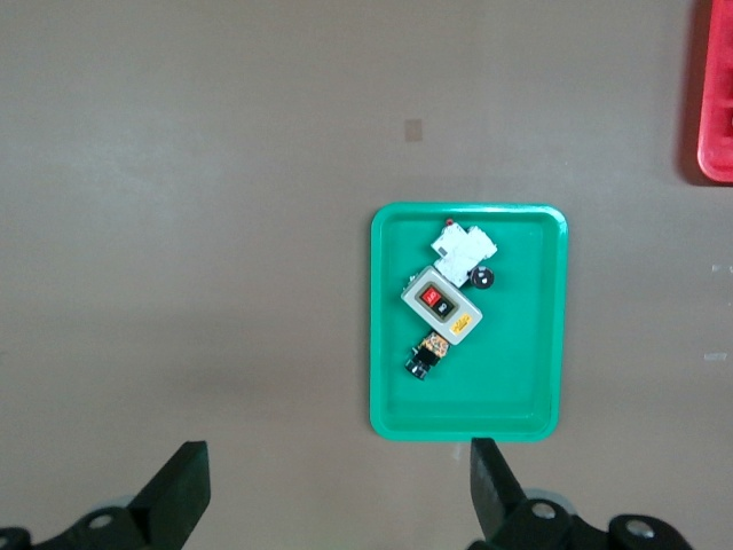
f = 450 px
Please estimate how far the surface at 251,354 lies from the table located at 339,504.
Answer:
26 cm.
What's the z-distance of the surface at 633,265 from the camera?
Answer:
62 cm.
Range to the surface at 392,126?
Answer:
60 cm.
